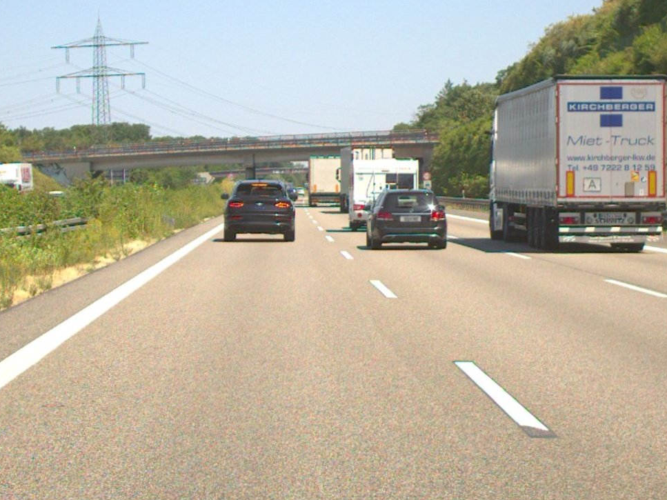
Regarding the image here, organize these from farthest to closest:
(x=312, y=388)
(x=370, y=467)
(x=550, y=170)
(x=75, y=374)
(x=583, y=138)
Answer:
(x=550, y=170), (x=583, y=138), (x=75, y=374), (x=312, y=388), (x=370, y=467)

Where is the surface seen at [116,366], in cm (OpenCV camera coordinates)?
(-182, 97, 1987)

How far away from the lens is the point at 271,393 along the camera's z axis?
17330 mm

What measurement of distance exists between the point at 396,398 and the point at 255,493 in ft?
17.5

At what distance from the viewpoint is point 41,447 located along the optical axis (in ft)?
45.4

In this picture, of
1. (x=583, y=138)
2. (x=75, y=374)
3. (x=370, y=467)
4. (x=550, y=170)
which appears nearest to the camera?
(x=370, y=467)

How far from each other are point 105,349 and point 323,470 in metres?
9.44

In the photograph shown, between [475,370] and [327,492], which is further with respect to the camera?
[475,370]

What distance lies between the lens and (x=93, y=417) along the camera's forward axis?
15.4 meters

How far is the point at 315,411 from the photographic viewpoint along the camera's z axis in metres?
16.1

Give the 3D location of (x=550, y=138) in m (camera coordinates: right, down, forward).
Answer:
(5.38, -2.77, 58.75)

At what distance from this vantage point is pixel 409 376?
19.2 metres

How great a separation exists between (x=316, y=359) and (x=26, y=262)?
16.2m

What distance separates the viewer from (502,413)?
16.0 m

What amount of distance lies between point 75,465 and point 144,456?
63cm

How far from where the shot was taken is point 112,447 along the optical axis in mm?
13831

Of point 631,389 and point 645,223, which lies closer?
point 631,389

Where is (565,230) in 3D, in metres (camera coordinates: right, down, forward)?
(5.56, -0.48, 56.86)

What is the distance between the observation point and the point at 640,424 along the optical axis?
1527 centimetres

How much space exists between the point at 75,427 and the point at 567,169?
4141 cm

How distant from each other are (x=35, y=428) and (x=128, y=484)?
9.45ft

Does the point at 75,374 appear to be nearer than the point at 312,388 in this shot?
No

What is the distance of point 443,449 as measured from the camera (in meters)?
13.9
